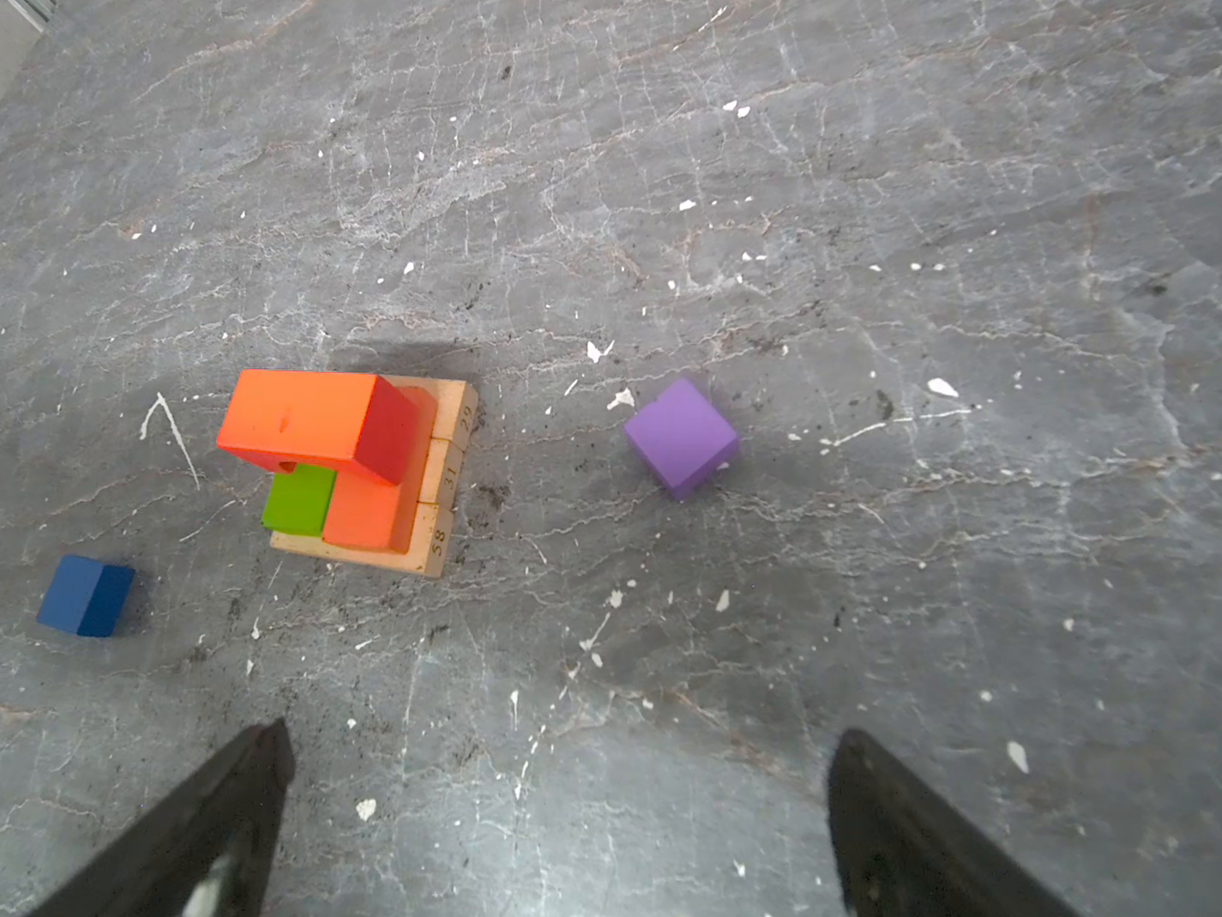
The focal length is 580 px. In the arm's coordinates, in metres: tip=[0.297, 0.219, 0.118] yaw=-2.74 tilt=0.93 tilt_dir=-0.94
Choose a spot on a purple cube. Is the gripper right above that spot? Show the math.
Purple cube: at (680, 432)
Going straight down, the gripper lands at: (647, 726)
Error right in the picture ≈ 0.021 m
Error up in the picture ≈ 0.088 m
Picture right, in the arm's axes = (cos(yaw), sin(yaw)) = (cos(-2.74), sin(-2.74)) = (-0.920, -0.391)
Picture up, in the arm's axes = (-sin(yaw), cos(yaw)) = (0.391, -0.920)
Move = error right · picture right + error up · picture up = 0.021 · (-0.920, -0.391) + 0.088 · (0.391, -0.920) = (0.015, -0.089) m
New position = tip + move = (0.297, 0.219) + (0.015, -0.089) = (0.312, 0.130) m
Distance to move = √(0.015² + (-0.089)²) = 0.090 m
Lined up (within 0.02 m)? 0.090 ≥ 0.02, so no
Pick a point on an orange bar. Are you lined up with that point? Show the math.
Orange bar: at (337, 421)
Going straight down, the gripper lands at: (647, 726)
Error right in the picture ≈ -0.088 m
Error up in the picture ≈ 0.089 m
Picture right, in the arm's axes = (cos(yaw), sin(yaw)) = (cos(-2.74), sin(-2.74)) = (-0.920, -0.391)
Picture up, in the arm's axes = (-sin(yaw), cos(yaw)) = (0.391, -0.920)
Move = error right · picture right + error up · picture up = -0.088 · (-0.920, -0.391) + 0.089 · (0.391, -0.920) = (0.116, -0.047) m
New position = tip + move = (0.297, 0.219) + (0.116, -0.047) = (0.413, 0.172) m
Distance to move = √(0.116² + (-0.047)²) = 0.125 m
Lined up (within 0.02 m)? 0.125 ≥ 0.02, so no
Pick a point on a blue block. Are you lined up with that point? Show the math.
Blue block: at (86, 597)
Going straight down, the gripper lands at: (647, 726)
Error right in the picture ≈ -0.245 m
Error up in the picture ≈ 0.048 m
Picture right, in the arm's axes = (cos(yaw), sin(yaw)) = (cos(-2.74), sin(-2.74)) = (-0.920, -0.391)
Picture up, in the arm's axes = (-sin(yaw), cos(yaw)) = (0.391, -0.920)
Move = error right · picture right + error up · picture up = -0.245 · (-0.920, -0.391) + 0.048 · (0.391, -0.920) = (0.244, 0.052) m
New position = tip + move = (0.297, 0.219) + (0.244, 0.052) = (0.541, 0.271) m
Distance to move = √(0.244² + 0.052²) = 0.249 m
Lined up (within 0.02 m)? 0.249 ≥ 0.02, so no
